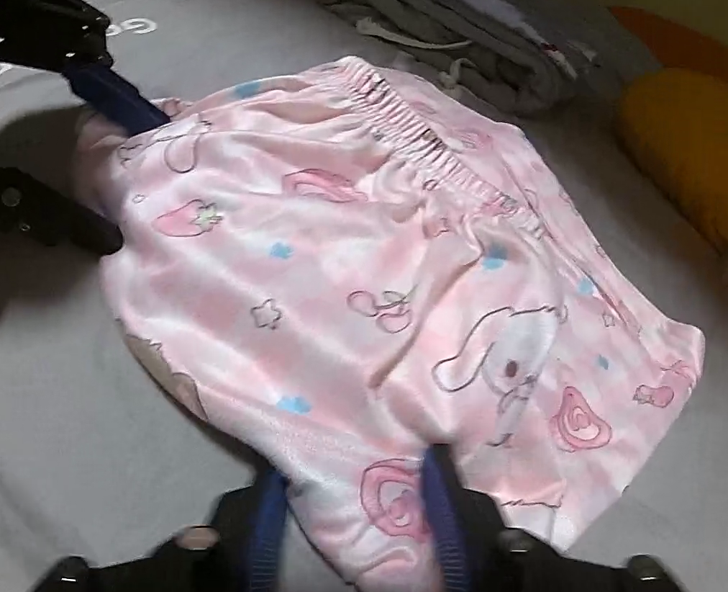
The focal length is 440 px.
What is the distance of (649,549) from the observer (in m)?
0.124

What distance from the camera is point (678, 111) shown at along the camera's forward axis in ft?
1.213

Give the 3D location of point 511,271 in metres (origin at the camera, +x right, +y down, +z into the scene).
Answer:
(0.048, -0.009, 0.138)

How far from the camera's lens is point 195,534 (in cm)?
7.5

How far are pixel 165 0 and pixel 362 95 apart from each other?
32.0 centimetres

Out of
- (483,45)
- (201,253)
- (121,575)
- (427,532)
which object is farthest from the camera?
(483,45)

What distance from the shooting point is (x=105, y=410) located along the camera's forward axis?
0.347 ft

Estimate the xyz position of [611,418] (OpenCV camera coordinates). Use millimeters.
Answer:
(99, 46, 153)

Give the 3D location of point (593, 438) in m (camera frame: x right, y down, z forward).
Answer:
(0.086, 0.051, 0.143)

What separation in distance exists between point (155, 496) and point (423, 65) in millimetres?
430

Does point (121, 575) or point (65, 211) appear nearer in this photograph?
point (121, 575)

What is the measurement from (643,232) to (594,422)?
0.247m

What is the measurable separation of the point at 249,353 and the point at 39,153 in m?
0.153

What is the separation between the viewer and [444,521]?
0.294 feet

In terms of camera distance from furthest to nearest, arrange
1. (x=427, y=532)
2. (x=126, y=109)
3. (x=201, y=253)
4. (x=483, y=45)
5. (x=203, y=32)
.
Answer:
(x=483, y=45)
(x=203, y=32)
(x=126, y=109)
(x=201, y=253)
(x=427, y=532)

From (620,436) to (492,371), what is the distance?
0.253 ft

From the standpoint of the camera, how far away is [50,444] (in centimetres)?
9.5

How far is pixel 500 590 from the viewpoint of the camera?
0.213ft

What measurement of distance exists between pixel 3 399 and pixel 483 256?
6.26 inches

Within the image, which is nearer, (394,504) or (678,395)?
(394,504)

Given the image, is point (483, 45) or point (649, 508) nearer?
point (649, 508)

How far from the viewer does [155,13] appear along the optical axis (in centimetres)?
29.6

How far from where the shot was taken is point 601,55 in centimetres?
61.2
